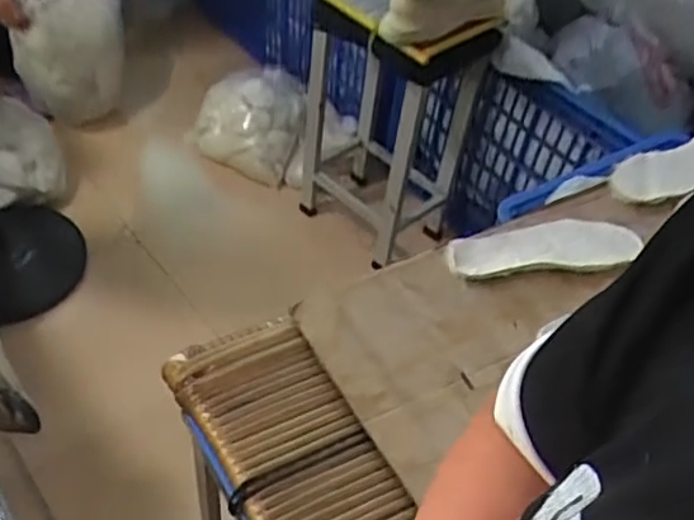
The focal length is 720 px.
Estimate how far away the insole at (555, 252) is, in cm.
98.9
